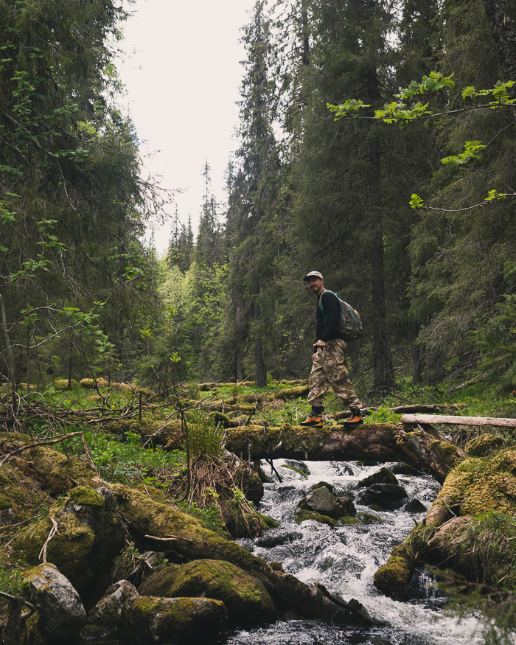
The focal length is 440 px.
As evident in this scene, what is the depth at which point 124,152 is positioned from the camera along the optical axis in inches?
408

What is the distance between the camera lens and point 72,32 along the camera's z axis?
8492 mm

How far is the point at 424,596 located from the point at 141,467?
148 inches

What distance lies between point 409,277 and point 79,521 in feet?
39.1

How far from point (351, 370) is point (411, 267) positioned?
3604 millimetres

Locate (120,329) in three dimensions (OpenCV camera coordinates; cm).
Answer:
(-322, 16, 1036)

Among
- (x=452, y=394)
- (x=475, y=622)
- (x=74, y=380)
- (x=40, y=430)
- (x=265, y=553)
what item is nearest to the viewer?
(x=475, y=622)

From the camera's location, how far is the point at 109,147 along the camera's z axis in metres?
10.1

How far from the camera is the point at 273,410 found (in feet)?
42.1

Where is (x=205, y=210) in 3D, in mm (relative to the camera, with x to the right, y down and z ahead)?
(-7254, -15422, 60812)

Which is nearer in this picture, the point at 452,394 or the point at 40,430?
the point at 40,430

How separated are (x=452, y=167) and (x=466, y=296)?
3484 millimetres

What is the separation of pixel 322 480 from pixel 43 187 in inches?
315

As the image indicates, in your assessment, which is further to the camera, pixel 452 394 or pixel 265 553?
pixel 452 394

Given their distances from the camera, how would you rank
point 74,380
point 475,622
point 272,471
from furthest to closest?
point 74,380, point 272,471, point 475,622

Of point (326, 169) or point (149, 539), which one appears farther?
point (326, 169)

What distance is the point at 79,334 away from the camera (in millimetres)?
8859

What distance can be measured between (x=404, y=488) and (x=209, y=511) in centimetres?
386

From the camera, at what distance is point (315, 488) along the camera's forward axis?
7469 millimetres

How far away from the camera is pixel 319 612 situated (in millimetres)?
4062

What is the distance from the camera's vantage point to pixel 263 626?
3887 millimetres

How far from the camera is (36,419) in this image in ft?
21.4

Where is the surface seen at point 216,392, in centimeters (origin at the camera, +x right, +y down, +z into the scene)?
(-183, 307, 1939)
